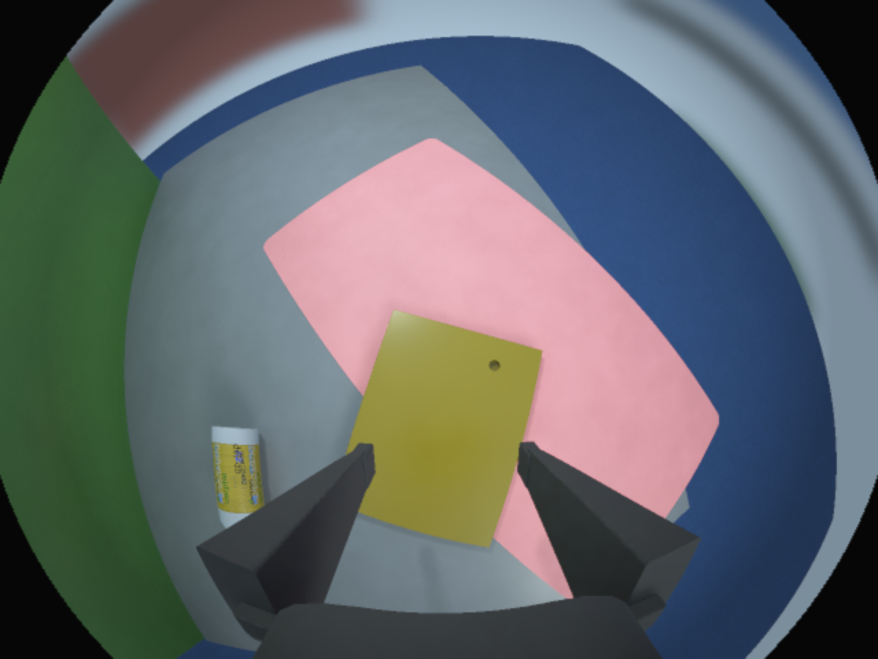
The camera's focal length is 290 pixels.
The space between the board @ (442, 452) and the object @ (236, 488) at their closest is 7.6 cm.
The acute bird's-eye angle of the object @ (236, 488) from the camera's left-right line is 85°.
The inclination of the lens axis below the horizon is 72°.
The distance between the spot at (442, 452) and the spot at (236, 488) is 19.9 cm.
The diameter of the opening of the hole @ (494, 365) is 1.1 cm.
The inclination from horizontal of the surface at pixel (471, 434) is 0°.
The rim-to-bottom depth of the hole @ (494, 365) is 0.6 cm.
